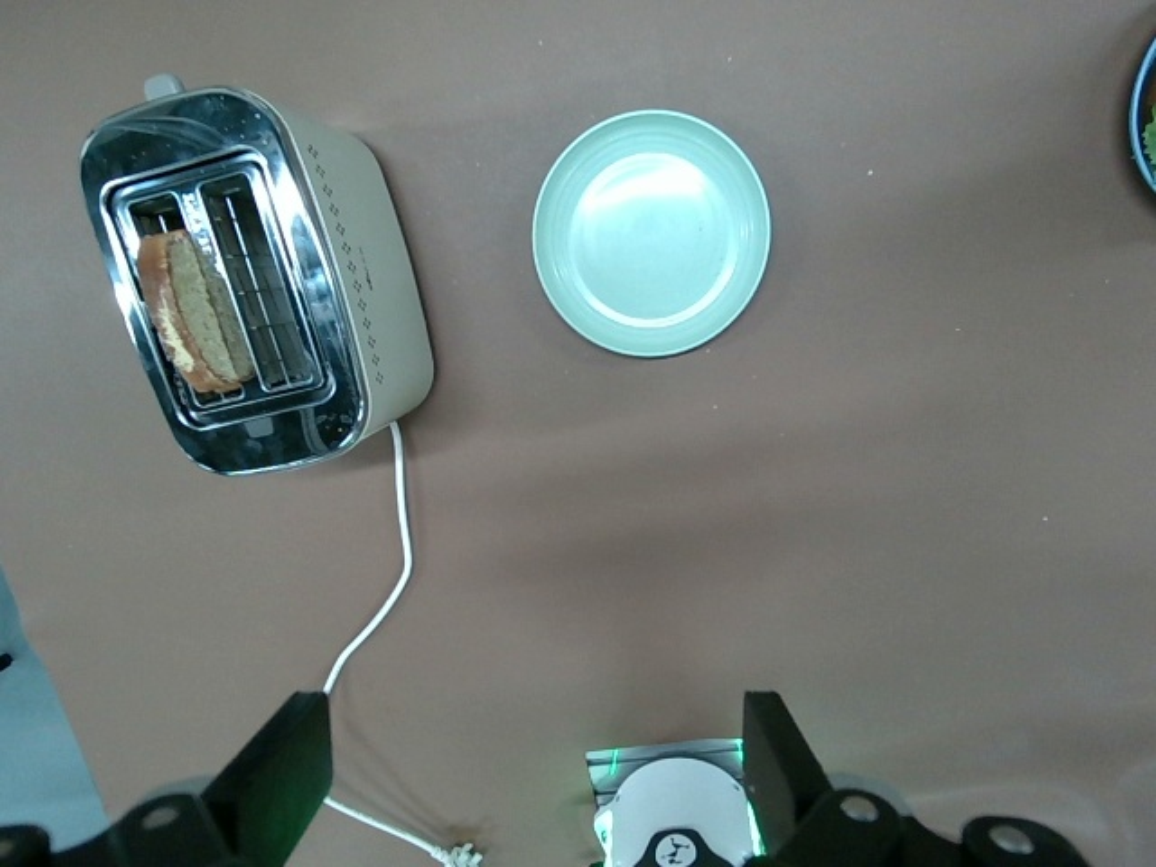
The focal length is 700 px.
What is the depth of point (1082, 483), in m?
0.629
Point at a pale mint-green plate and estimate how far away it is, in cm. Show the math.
Position in the image: (652, 215)
Endpoints: (565, 319), (737, 147)
Span in the image = √((737 − 565)² + (319 − 147)²) = 243 px
Actual span ≈ 19.8 cm
Distance from the camera = focal length × actual span ÷ span in the image = 700 × 19.8 ÷ 243 = 57.0 cm
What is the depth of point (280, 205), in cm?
44.5
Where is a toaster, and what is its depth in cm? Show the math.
Position in the image: (282, 199)
Endpoints: (203, 89), (319, 459)
Span in the image = √((319 − 203)² + (459 − 89)²) = 388 px
Actual span ≈ 24.5 cm
Distance from the camera = focal length × actual span ÷ span in the image = 700 × 24.5 ÷ 388 = 44.2 cm
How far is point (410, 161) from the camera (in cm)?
60.6
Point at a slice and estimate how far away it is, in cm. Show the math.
Position in the image: (183, 288)
Endpoints: (165, 233), (220, 390)
Span in the image = √((220 − 165)² + (390 − 233)²) = 166 px
Actual span ≈ 10.1 cm
Distance from the camera = focal length × actual span ÷ span in the image = 700 × 10.1 ÷ 166 = 42.6 cm
